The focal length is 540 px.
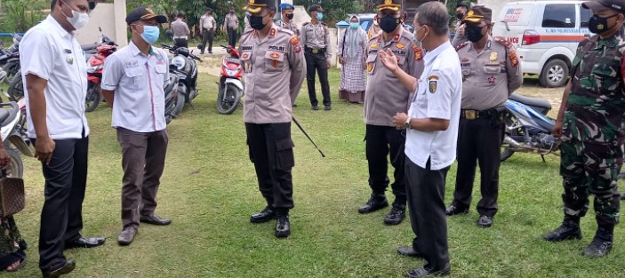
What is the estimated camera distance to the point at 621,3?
10.9ft

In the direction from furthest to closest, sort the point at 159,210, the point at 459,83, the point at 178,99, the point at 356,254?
the point at 178,99
the point at 159,210
the point at 356,254
the point at 459,83

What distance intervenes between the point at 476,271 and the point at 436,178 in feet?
2.47

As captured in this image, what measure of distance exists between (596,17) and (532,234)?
1590mm

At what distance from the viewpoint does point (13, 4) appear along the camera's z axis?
1872 cm

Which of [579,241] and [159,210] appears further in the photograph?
[159,210]

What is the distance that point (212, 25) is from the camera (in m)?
16.5

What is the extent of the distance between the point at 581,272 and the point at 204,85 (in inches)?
359

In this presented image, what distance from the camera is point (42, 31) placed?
307cm

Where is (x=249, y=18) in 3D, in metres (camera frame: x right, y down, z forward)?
(-0.45, -0.87, 3.92)

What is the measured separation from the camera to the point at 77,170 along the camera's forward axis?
3.54m

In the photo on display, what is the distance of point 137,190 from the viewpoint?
3.97m

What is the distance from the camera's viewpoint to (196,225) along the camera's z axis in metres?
4.26

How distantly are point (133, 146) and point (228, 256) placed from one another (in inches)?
40.5

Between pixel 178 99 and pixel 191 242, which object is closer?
pixel 191 242

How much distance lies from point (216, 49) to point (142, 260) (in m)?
15.4

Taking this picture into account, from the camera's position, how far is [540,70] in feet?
35.4

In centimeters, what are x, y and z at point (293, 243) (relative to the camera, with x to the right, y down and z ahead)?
(-13, 75, 389)

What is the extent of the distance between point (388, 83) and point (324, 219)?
47.1 inches

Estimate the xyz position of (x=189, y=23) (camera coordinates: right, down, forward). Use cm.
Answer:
(-471, -444, 2102)

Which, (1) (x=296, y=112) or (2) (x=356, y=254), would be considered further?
(1) (x=296, y=112)

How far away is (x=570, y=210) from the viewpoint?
3.81 meters

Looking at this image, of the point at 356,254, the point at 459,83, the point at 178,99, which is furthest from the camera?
the point at 178,99
